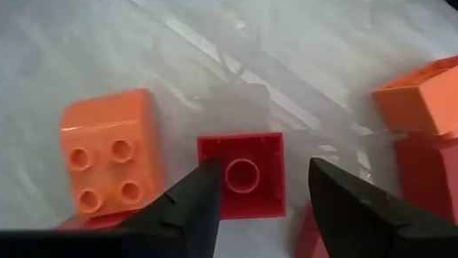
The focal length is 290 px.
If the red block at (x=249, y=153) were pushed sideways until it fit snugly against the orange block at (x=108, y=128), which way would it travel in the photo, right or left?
Left.

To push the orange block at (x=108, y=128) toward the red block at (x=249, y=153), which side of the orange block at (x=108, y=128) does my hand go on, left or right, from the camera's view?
Left.

